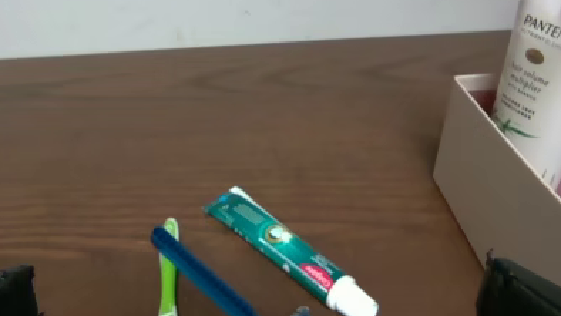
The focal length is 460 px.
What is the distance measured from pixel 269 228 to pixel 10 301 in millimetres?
234

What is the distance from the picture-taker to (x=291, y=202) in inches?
14.16

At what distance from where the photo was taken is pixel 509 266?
94mm

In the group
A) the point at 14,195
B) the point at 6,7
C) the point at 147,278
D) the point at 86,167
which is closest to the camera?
the point at 147,278

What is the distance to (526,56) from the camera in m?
0.267

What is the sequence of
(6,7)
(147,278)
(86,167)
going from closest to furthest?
(147,278) < (86,167) < (6,7)

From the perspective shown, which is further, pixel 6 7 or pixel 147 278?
pixel 6 7

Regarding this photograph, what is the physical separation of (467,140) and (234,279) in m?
0.178

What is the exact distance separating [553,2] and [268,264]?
22.4cm

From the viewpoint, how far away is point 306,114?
1.514 ft

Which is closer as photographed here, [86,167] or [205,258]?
[205,258]

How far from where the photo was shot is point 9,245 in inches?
12.62

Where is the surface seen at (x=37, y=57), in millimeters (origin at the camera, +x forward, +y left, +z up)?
(578, 320, 132)

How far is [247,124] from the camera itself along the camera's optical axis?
447 millimetres

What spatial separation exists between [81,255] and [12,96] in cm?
27.8

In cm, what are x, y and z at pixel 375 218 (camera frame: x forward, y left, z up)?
(34.6, -6.8, -4.3)

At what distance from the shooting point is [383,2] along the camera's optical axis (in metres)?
0.588

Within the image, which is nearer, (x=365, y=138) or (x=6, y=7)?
(x=365, y=138)

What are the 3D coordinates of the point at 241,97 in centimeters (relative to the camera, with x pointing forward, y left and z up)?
(48.8, 4.3, 6.5)

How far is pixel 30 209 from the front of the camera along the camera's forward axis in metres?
0.350

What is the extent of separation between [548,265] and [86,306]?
25.6 cm

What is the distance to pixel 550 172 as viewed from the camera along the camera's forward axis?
0.299 m

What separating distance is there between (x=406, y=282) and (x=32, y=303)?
0.249 m
